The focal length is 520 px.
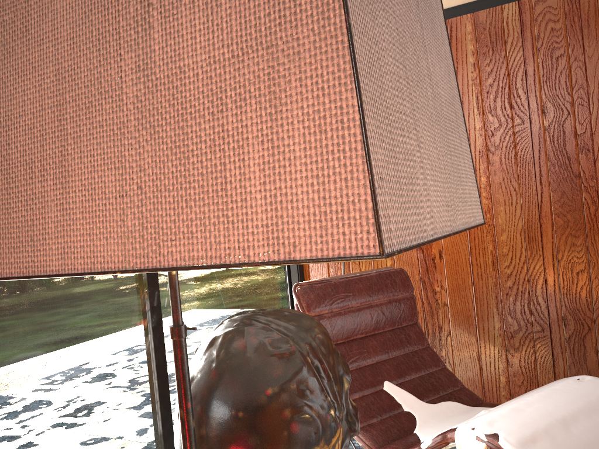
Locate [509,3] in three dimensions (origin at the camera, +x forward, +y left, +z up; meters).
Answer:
(2.25, -0.91, 0.96)

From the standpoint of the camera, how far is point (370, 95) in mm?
255

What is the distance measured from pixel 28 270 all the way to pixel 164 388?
1579 mm

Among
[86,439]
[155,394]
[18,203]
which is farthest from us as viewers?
[155,394]

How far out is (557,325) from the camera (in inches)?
87.5

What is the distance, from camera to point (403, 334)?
2105 millimetres

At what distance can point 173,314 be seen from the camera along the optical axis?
1.10 ft

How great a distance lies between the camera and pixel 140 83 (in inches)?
12.0

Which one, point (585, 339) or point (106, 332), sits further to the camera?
point (585, 339)

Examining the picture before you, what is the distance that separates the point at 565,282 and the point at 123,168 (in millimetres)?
2275

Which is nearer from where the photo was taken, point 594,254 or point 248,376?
point 248,376

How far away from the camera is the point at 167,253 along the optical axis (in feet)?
0.95

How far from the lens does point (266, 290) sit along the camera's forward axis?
254 cm

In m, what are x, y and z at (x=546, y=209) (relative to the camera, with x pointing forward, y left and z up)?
(2.22, -1.06, 0.06)

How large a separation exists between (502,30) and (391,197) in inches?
91.8

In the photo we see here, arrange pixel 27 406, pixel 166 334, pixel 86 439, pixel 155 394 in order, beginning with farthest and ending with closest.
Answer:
pixel 166 334
pixel 155 394
pixel 86 439
pixel 27 406

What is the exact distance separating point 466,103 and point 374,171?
90.1 inches

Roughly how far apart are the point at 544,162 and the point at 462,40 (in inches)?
25.9

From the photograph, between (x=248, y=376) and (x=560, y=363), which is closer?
(x=248, y=376)

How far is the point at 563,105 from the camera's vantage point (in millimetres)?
2171

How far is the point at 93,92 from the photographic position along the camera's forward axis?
32cm

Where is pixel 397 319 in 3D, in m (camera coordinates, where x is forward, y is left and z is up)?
(2.11, -0.40, -0.39)

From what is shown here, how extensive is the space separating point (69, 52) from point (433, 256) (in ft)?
7.46
